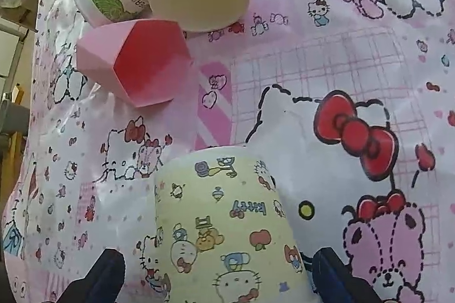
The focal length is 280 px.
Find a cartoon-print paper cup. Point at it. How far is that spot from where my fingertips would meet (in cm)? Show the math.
Where the fingertips would meet: pixel (219, 254), depth ~ 12.9 cm
Cartoon-print paper cup: pixel (235, 279), depth ~ 9.3 cm
Forward = object depth - fingertip depth = 9.3 - 12.9 = -3.6 cm
Right of the fingertips ~ 0.5 cm
Down from the fingertips ~ -0.1 cm
Total distance = sqrt(forward**2 + right**2 + down**2) = sqrt((-3.6)**2 + 0.5**2 + (-0.1)**2) = 3.6 cm
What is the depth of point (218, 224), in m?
0.102
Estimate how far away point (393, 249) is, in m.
0.113
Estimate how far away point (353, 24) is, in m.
0.145
